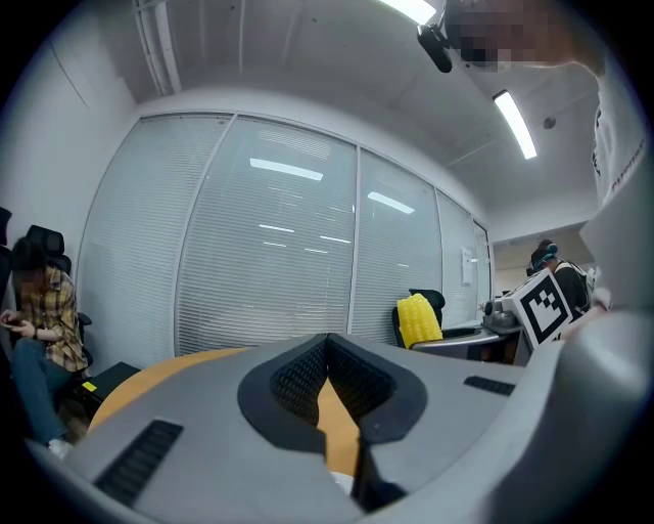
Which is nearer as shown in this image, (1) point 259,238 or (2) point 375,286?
(1) point 259,238

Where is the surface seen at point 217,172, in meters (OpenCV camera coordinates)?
(-0.697, -0.568, 0.792)

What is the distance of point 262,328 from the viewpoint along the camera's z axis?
2.603 ft

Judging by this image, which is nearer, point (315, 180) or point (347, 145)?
point (315, 180)

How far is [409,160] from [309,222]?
144.6 centimetres

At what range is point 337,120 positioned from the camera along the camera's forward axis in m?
1.17

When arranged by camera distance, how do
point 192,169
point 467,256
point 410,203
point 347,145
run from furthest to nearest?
point 467,256
point 410,203
point 347,145
point 192,169

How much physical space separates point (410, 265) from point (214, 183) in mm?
1546

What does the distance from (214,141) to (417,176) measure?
189.5 centimetres

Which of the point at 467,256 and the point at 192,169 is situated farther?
the point at 467,256

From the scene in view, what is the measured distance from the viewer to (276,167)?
92.7cm

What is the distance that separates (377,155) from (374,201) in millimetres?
531

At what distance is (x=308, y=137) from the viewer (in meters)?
1.04

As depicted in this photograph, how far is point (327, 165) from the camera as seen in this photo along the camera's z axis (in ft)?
3.46

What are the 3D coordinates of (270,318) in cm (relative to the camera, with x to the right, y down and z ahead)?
(-31.3, 32.8, 81.4)

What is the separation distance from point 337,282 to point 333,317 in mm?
221

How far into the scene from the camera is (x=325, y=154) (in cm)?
106.6

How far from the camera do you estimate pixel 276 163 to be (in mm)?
930

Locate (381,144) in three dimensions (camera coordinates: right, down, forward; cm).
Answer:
(57.1, -118.6, 131.0)

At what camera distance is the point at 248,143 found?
0.88 m

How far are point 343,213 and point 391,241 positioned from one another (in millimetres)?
442

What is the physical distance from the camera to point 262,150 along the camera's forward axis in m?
0.91

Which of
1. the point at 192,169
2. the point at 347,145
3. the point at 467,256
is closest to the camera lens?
the point at 192,169
